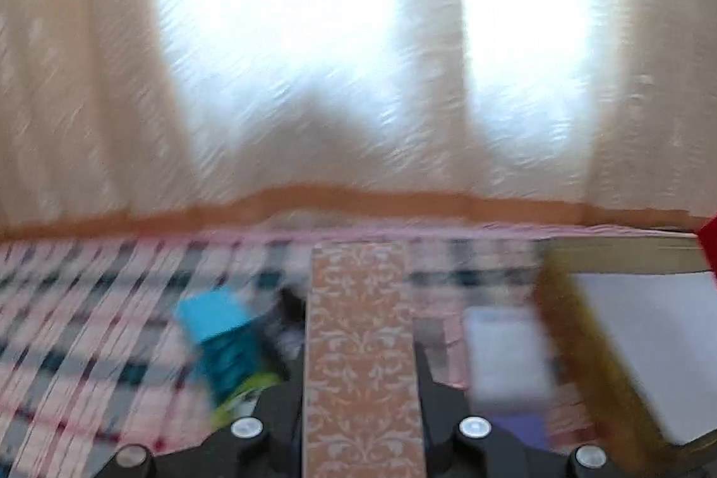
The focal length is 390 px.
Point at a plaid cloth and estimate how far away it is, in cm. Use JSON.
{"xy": [75, 365], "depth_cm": 22.9}
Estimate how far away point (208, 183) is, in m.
0.355
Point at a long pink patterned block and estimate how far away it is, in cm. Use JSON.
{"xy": [363, 462], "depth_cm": 7.0}
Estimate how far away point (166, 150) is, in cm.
33.2
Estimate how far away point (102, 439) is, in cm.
18.3
